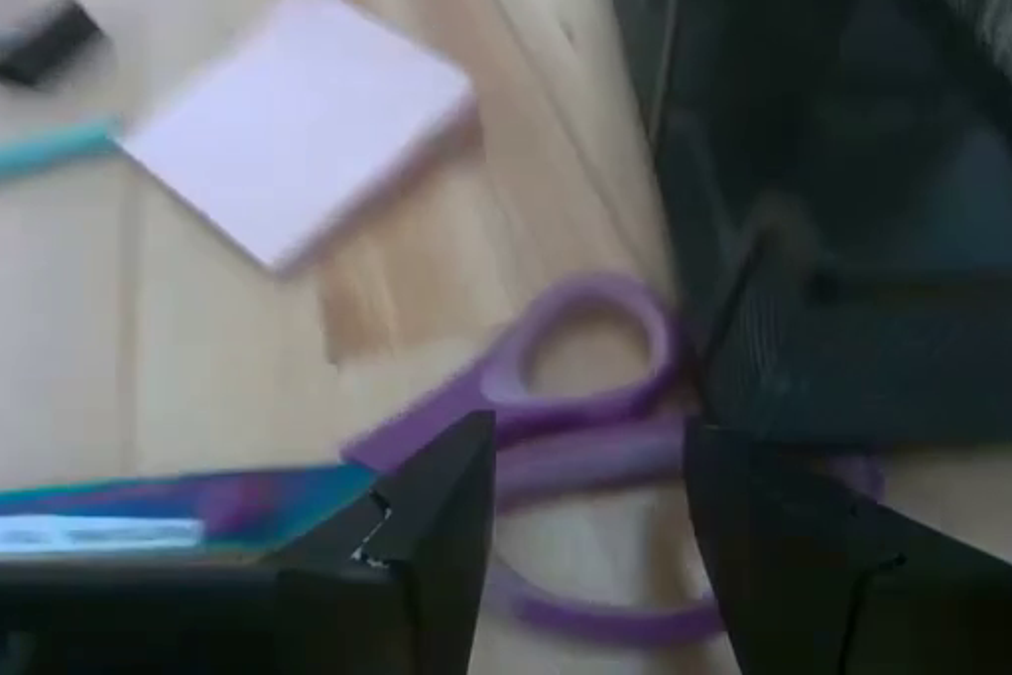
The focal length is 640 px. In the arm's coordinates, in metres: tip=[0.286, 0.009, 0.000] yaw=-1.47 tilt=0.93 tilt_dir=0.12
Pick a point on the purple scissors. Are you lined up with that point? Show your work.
Purple scissors: at (588, 431)
Spot straight below the gripper: (586, 473)
Offset right in the image: about 0.001 m
Offset up in the image: about 0.008 m
Image right, in the arm's axes = (cos(yaw), sin(yaw)) = (cos(-1.47), sin(-1.47)) = (0.101, -0.995)
Image up, in the arm's axes = (-sin(yaw), cos(yaw)) = (0.995, 0.101)
Move = offset right * image right + offset up * image up = 0.001 * (0.101, -0.995) + 0.008 * (0.995, 0.101) = (0.008, 0.000) m
Target = tip + move = (0.286, 0.009) + (0.008, 0.000) = (0.294, 0.009) m
Length of the move = sqrt(0.008^2 + 0.000^2) = 0.008 m
Lined up (within 0.02 m)? 0.008 < 0.02, so yes
